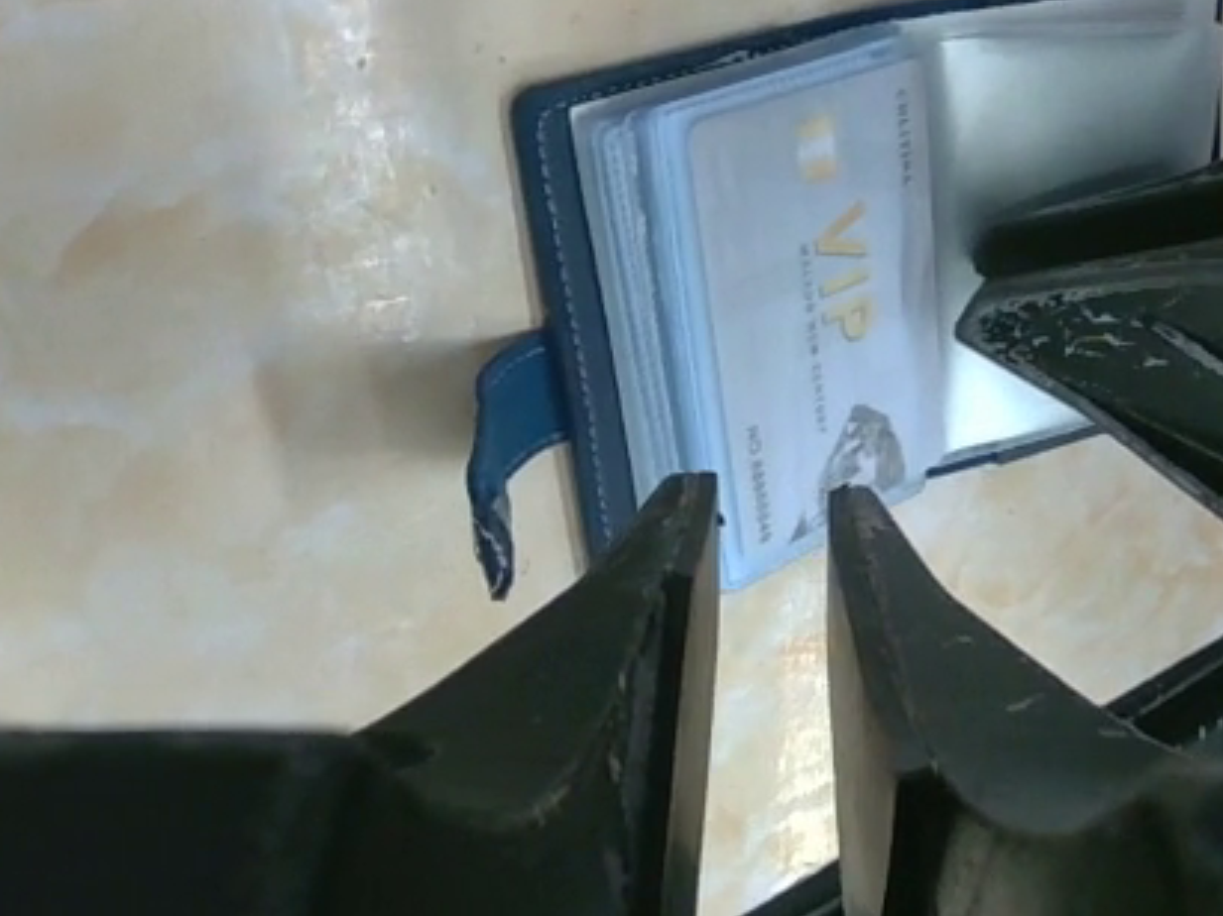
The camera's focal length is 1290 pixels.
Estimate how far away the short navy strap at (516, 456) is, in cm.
23.7
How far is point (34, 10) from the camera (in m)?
0.16
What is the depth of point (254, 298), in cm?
18.8
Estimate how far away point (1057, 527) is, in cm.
33.6
